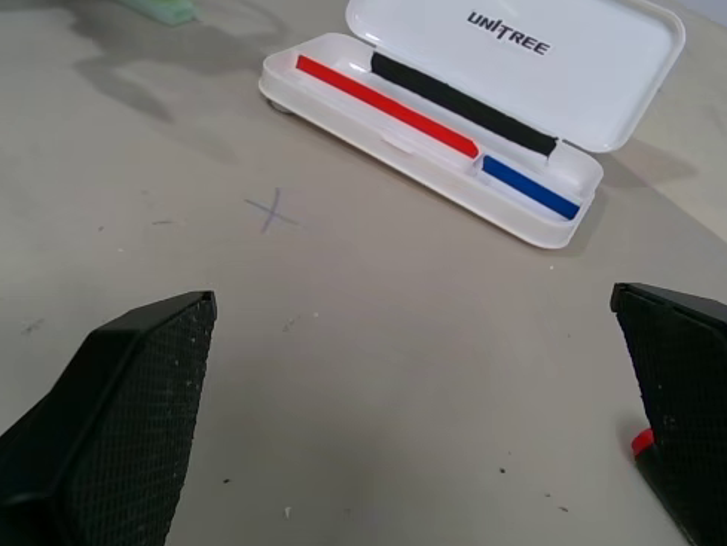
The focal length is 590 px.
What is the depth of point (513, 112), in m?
0.336
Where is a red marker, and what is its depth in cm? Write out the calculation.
Location: (388, 106)
Edges: (297, 59), (478, 153)
Apparent size = sqrt((478 - 297)**2 + (153 - 59)**2) = 204 px
Real size ~ 11.8 cm
Distance = focal length * real size / apparent size = 590 * 11.8 / 204 = 34.1 cm
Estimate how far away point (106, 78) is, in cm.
31.7
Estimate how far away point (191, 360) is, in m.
0.092
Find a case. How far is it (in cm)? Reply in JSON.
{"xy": [564, 51], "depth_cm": 31.8}
